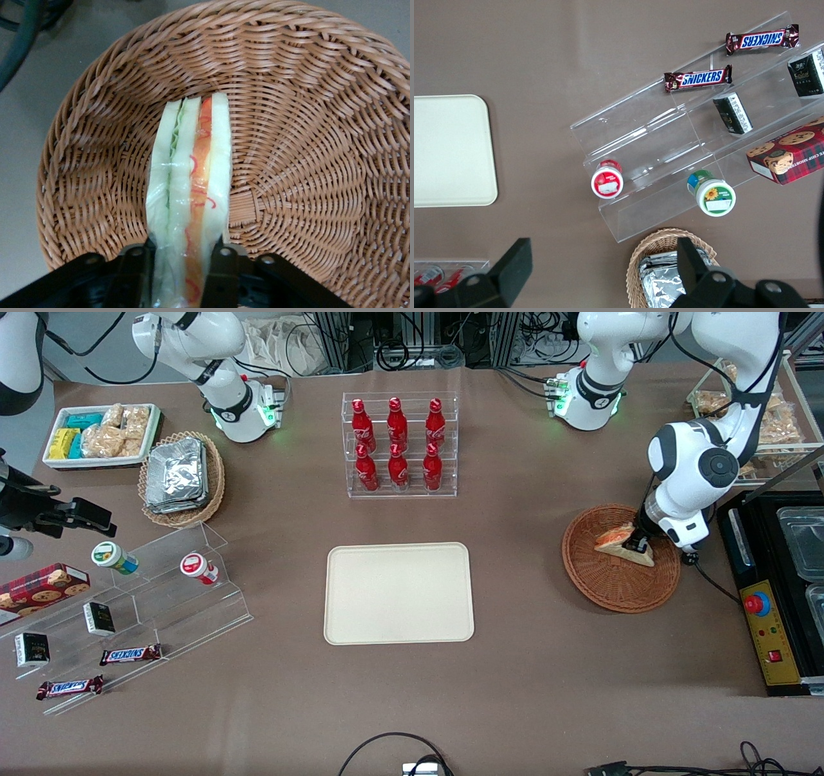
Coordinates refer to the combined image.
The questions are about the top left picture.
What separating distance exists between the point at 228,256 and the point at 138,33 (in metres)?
0.140

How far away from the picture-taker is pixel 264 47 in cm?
16.9

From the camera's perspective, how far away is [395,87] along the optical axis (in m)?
0.157

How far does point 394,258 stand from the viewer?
189mm

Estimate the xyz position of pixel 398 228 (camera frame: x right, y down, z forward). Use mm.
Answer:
(147, 55, 189)

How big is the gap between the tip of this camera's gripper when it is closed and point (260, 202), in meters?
0.071

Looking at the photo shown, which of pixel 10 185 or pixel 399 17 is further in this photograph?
pixel 10 185

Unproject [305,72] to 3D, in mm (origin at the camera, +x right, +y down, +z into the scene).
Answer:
(73, -63, 182)

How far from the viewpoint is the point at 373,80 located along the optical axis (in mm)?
162

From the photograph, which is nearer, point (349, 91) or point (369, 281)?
point (349, 91)

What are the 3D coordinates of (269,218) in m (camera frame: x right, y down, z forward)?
(0.052, 0.050, 0.206)

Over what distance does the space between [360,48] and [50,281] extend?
0.657 ft

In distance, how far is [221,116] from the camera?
166mm

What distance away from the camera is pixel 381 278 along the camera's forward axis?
194 mm

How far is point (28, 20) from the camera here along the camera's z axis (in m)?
0.200

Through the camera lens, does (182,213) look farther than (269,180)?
No

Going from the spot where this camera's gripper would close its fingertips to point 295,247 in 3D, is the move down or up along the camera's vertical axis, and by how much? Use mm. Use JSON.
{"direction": "down", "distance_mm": 25}

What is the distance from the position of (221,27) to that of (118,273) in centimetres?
14.8

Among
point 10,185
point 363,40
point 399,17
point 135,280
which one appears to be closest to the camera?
point 135,280

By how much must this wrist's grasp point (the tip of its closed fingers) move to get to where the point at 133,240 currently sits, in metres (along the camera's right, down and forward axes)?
(-0.053, 0.021, 0.057)

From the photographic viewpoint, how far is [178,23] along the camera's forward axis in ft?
0.497

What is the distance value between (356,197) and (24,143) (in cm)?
29.5

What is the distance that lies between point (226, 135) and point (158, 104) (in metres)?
0.074

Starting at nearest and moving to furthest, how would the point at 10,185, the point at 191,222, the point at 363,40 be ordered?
the point at 191,222 → the point at 363,40 → the point at 10,185

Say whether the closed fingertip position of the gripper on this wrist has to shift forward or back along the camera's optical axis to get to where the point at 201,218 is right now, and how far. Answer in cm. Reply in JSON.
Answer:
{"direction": "back", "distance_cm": 3.4}

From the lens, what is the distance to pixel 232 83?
0.197 m

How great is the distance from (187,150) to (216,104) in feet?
0.145
